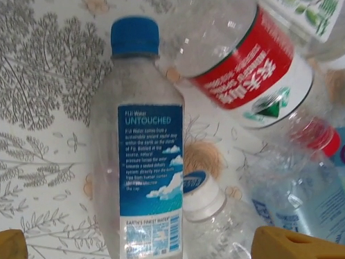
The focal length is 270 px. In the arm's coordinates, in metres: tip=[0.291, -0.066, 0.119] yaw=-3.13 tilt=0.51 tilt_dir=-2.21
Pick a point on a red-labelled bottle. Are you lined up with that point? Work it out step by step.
Red-labelled bottle: at (240, 57)
Going straight down, the gripper lands at: (100, 196)
Error right in the image ≈ 0.074 m
Error up in the image ≈ 0.077 m
Image right, in the arm's axes = (cos(yaw), sin(yaw)) = (cos(-3.13), sin(-3.13)) = (-1.000, -0.012)
Image up, in the arm's axes = (-sin(yaw), cos(yaw)) = (0.012, -1.000)
Move = error right × image right + error up × image up = 0.074 × (-1.000, -0.012) + 0.077 × (0.012, -1.000) = (-0.073, -0.078) m
Goal = tip + move = (0.291, -0.066) + (-0.073, -0.078) = (0.218, -0.144) m
Distance to move = √((-0.073)² + (-0.078)²) = 0.107 m
Lined up (within 0.02 m)? 0.107 ≥ 0.02, so no
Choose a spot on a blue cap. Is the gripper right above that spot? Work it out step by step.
Blue cap: at (135, 37)
Going straight down, the gripper lands at: (100, 196)
Error right in the image ≈ 0.022 m
Error up in the image ≈ 0.093 m
Image right, in the arm's axes = (cos(yaw), sin(yaw)) = (cos(-3.13), sin(-3.13)) = (-1.000, -0.012)
Image up, in the arm's axes = (-sin(yaw), cos(yaw)) = (0.012, -1.000)
Move = error right × image right + error up × image up = 0.022 × (-1.000, -0.012) + 0.093 × (0.012, -1.000) = (-0.021, -0.093) m
Goal = tip + move = (0.291, -0.066) + (-0.021, -0.093) = (0.270, -0.159) m
Distance to move = √((-0.021)² + (-0.093)²) = 0.095 m
Lined up (within 0.02 m)? 0.095 ≥ 0.02, so no
